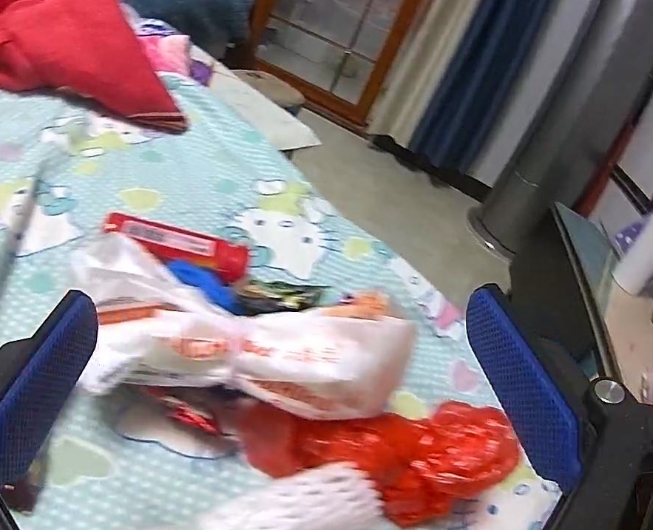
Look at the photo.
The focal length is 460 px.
Checking: how far is the spot at 458,427 from my camera right now? I need it in inches.
=> Maybe 8.3 inches.
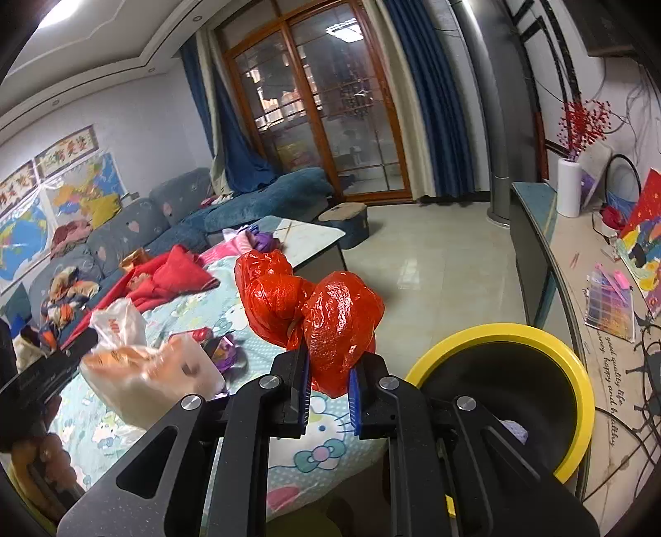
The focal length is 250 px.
Checking: how far is the spot at 388,126 from my camera right now? I need it in inches.
=> Maybe 79.6 inches.
